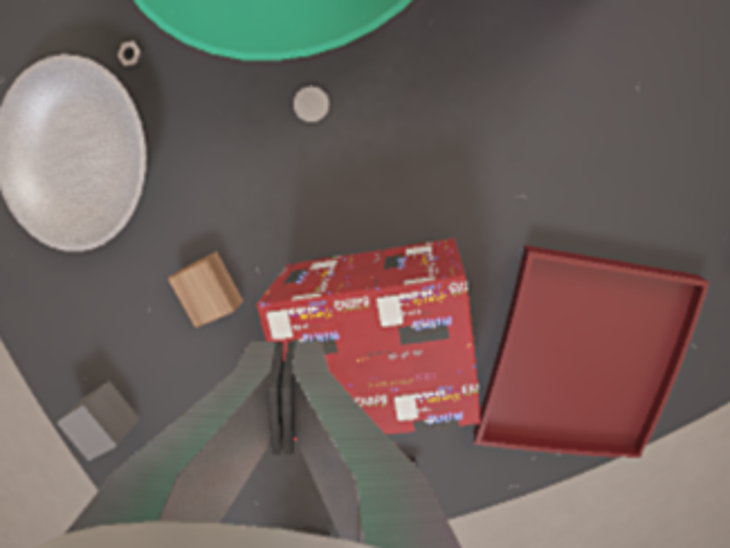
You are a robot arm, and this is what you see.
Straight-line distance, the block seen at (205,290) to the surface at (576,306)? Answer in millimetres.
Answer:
210
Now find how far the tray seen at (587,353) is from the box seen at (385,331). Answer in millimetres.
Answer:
139
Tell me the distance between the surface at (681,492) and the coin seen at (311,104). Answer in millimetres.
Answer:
1371
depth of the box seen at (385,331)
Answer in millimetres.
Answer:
232
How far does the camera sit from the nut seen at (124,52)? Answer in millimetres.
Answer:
257
